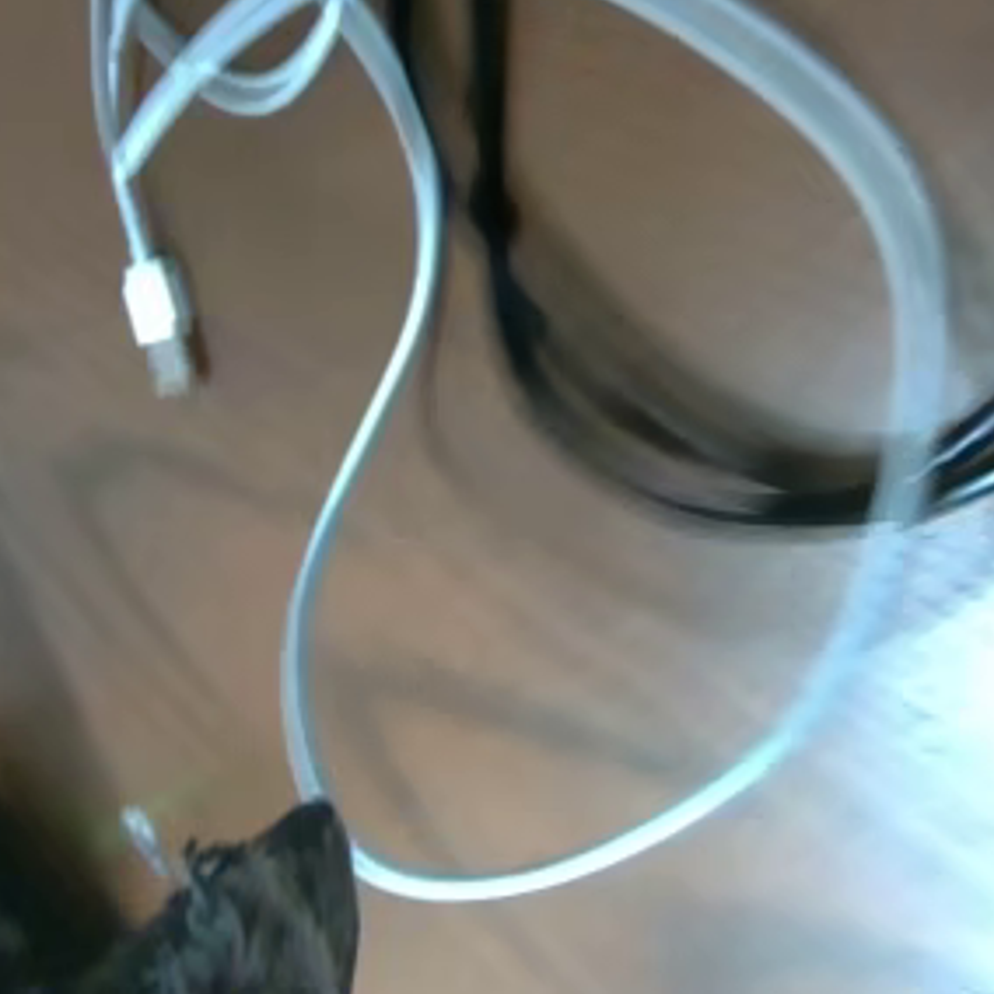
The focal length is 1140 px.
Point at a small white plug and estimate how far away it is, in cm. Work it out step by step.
Pixel: (162, 316)
Endpoints: (143, 264), (185, 391)
Apparent size = √((185 − 143)² + (391 − 264)²) = 134 px
Physical size ≈ 2.9 cm
Depth = focal length × physical size ÷ apparent size = 1140 × 2.9 ÷ 134 = 24.7 cm
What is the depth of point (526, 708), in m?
0.212
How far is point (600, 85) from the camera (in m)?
0.164
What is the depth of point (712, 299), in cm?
16.3
